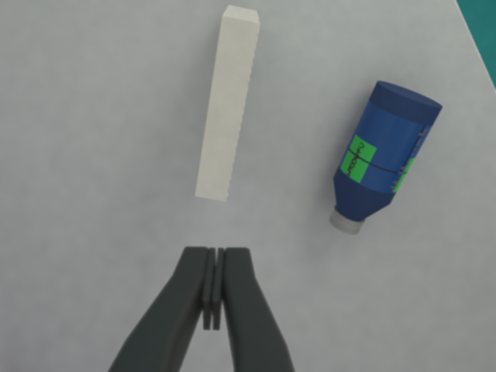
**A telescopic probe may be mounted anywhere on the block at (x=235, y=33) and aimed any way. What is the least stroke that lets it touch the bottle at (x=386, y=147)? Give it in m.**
0.091

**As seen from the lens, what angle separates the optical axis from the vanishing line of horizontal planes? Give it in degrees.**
63

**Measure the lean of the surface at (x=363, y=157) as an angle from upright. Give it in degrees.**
44

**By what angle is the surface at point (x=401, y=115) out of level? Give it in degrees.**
21

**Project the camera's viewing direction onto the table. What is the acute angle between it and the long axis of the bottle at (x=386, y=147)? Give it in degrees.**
18

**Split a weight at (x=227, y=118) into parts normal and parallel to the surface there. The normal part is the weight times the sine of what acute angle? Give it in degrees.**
90

